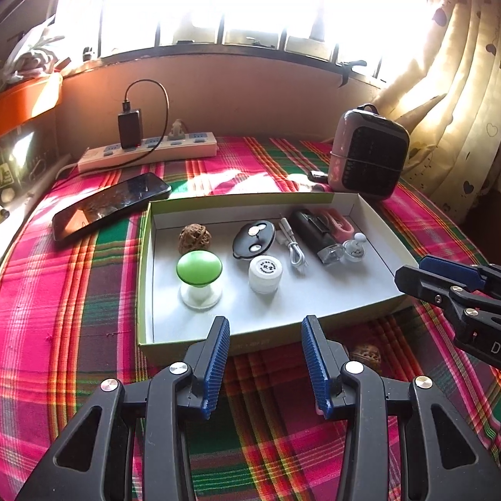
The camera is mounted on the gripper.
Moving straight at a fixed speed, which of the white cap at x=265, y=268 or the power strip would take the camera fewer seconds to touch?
the white cap
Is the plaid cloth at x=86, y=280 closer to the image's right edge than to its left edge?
no
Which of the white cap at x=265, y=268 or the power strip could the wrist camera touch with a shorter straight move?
the white cap
